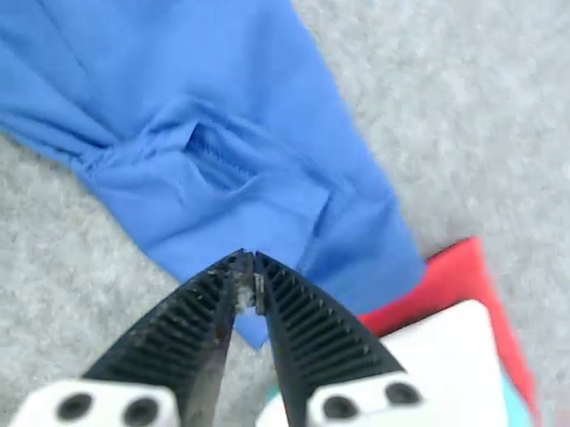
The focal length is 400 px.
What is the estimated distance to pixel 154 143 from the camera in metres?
0.208

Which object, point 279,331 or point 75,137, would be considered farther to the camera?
point 75,137

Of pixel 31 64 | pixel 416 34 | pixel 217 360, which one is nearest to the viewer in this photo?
pixel 217 360

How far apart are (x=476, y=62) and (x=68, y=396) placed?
24.3 centimetres

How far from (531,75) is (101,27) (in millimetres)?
234

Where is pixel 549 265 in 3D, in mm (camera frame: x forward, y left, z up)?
(283, -188, -40)

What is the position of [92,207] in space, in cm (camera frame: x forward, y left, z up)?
(21.2, 9.8, 0.0)

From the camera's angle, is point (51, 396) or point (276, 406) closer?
point (51, 396)

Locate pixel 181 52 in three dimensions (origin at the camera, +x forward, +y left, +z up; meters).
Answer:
(0.197, 0.048, 0.075)

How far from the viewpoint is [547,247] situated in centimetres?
27.8

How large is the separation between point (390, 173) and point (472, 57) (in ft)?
0.254

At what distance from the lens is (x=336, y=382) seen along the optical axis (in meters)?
0.083

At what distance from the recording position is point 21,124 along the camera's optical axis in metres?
0.194

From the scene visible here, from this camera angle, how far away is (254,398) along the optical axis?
0.269 metres

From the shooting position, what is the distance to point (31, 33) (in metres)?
0.183

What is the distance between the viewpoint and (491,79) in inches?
9.15

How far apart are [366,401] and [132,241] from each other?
177 millimetres

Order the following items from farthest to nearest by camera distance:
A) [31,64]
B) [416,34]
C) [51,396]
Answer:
[416,34] → [31,64] → [51,396]

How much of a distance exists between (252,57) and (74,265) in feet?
0.477

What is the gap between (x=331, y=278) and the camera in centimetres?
22.7

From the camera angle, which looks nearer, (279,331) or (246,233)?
(279,331)

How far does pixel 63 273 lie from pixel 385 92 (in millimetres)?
201

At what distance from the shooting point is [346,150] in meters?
0.227
